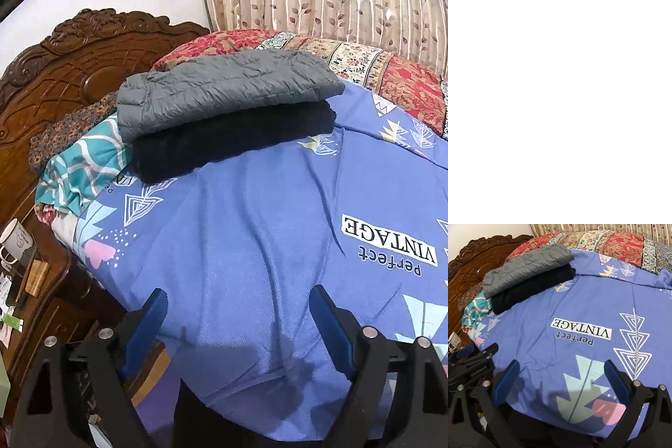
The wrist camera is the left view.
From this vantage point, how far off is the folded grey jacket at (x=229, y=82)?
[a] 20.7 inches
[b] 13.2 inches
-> b
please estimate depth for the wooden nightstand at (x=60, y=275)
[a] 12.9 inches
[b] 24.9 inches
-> a
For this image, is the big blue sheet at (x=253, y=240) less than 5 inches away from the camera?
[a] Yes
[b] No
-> b
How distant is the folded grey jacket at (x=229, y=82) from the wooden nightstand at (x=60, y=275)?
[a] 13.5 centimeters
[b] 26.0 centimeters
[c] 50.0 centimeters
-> c
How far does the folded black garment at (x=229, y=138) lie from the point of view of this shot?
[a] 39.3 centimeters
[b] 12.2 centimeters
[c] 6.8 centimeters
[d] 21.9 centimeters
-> a
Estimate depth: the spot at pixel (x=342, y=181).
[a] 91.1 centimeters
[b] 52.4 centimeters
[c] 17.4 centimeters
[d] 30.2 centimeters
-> d
